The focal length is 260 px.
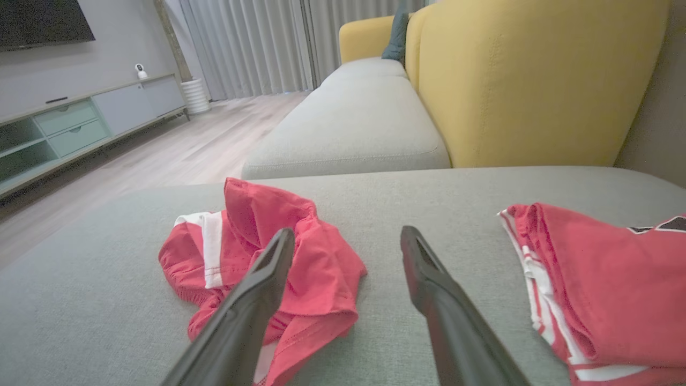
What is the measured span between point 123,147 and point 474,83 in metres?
2.925

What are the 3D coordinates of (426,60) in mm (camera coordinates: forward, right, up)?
(1128, 360, 666)

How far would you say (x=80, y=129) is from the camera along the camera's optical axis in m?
1.840

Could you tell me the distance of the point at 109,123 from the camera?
2.038 metres

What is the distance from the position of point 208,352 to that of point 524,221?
295 mm

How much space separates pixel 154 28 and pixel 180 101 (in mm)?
950

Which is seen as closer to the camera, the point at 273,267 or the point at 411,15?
the point at 273,267

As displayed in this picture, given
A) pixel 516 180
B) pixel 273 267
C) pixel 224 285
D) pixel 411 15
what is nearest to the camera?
pixel 273 267

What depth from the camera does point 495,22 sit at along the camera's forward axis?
1.470 ft

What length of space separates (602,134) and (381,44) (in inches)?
96.32

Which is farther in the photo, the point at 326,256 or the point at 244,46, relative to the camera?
the point at 244,46

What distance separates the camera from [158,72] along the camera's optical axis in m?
2.920

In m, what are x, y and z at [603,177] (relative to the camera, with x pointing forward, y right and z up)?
(0.396, 0.406, 0.058)

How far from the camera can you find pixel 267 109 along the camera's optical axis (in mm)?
2877

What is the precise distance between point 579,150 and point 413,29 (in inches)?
55.86

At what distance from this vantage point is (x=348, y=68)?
6.625 feet

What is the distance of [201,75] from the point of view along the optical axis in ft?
11.981

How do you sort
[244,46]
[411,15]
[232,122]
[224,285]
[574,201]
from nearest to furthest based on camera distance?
[224,285]
[574,201]
[411,15]
[232,122]
[244,46]

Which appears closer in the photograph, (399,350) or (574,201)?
(399,350)

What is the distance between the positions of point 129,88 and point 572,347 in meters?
3.080

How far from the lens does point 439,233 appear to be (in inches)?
12.08

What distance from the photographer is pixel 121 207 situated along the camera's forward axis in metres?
0.513

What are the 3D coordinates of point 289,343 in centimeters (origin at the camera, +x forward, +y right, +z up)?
(18.3, -3.8, -9.0)
